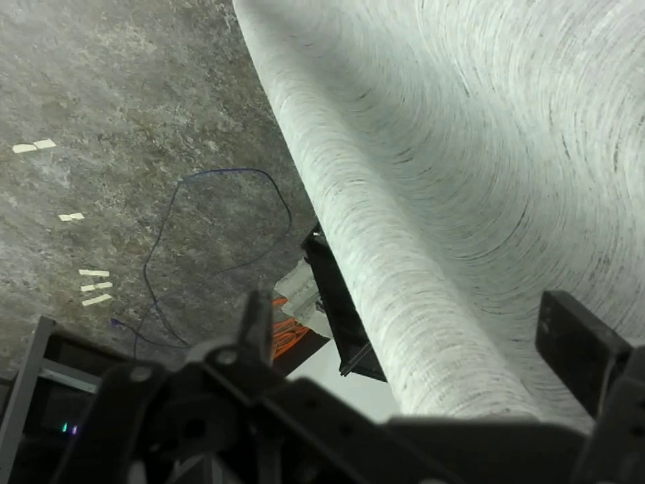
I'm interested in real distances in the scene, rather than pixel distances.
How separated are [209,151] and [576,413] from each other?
5.197 ft

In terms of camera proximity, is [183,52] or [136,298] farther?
[136,298]

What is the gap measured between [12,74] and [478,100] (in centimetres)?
157.0

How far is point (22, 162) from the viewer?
163.2 centimetres

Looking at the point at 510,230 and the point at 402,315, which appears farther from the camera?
the point at 510,230

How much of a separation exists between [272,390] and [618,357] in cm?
8.7

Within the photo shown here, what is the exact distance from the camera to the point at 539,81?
261mm

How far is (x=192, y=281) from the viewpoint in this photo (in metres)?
2.087

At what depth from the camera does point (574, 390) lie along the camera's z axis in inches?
5.49

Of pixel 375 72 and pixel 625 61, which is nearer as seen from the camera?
pixel 625 61

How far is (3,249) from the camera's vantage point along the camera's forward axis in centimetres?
183.5

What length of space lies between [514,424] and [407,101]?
1.539 feet

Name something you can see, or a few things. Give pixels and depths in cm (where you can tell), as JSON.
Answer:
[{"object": "cable", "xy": [146, 268]}, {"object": "curtain", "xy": [467, 168], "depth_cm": 41.7}]

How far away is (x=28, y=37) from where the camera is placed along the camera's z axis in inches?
55.45

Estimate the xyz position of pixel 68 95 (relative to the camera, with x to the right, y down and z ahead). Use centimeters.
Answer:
(-79.7, -45.8, 152.2)

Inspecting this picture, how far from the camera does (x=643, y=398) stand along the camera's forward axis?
94mm

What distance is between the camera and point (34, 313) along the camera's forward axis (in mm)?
2057

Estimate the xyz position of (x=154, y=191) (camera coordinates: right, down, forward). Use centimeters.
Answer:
(-61.1, -18.5, 177.6)
